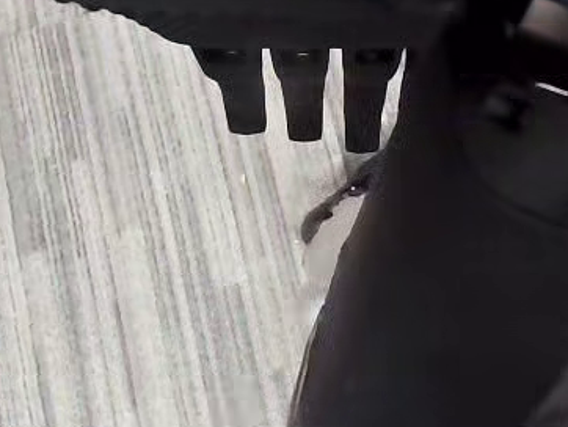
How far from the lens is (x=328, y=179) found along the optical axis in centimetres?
61.9

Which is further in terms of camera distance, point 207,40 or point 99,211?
point 99,211

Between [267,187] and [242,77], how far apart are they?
509mm

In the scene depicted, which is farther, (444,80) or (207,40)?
(207,40)

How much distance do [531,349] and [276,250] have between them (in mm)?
565

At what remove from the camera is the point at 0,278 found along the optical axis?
0.68 meters

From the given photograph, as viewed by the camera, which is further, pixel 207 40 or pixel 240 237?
pixel 240 237

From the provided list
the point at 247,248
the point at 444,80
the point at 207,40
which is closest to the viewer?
the point at 444,80

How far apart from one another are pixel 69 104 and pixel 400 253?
693 millimetres

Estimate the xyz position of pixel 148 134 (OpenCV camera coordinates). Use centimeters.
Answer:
(-17.8, -10.8, 65.8)

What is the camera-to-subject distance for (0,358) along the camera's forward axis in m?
0.67

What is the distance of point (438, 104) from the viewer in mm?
57

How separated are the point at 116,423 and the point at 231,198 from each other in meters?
0.30

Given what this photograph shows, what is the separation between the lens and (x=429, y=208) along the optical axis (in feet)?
0.20

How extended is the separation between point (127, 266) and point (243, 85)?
0.57m

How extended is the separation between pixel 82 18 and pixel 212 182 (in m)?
0.29

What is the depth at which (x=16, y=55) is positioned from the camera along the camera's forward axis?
68.7 cm

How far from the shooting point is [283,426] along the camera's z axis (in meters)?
0.62

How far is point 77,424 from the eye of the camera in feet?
2.15

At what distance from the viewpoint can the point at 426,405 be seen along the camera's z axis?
0.258ft

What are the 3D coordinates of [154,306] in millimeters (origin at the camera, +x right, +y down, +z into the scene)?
(-159, 115, 647)

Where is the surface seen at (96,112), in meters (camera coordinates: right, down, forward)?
(-0.247, -0.138, 0.669)

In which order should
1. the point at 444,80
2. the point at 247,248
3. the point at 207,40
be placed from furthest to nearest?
the point at 247,248
the point at 207,40
the point at 444,80
